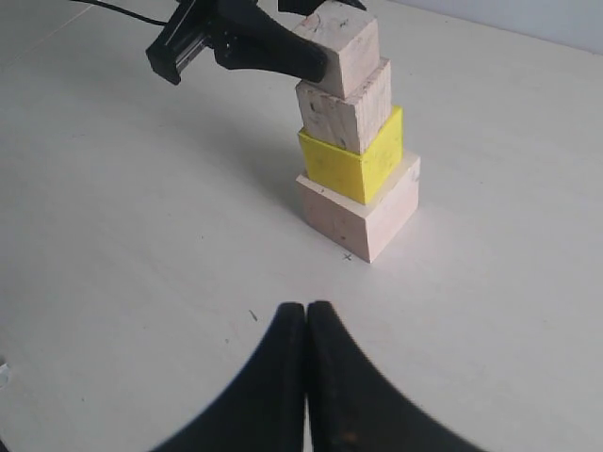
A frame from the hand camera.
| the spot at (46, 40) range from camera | 79.1 cm |
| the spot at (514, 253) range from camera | 43.6 cm |
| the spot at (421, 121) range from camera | 55.1 cm |
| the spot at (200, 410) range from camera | 40.1 cm |
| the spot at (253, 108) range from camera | 60.7 cm |
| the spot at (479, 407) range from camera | 36.7 cm |
